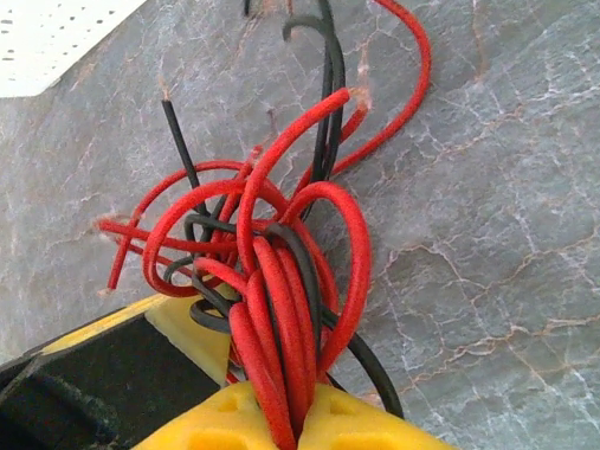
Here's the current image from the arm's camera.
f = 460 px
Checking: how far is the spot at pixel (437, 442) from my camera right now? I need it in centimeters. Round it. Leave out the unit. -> 7
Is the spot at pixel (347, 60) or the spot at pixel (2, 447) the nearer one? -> spot at pixel (2, 447)
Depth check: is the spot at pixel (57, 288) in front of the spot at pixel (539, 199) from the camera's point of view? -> No
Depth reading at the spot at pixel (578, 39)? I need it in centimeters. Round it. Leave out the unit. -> 13
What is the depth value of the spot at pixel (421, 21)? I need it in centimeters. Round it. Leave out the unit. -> 15
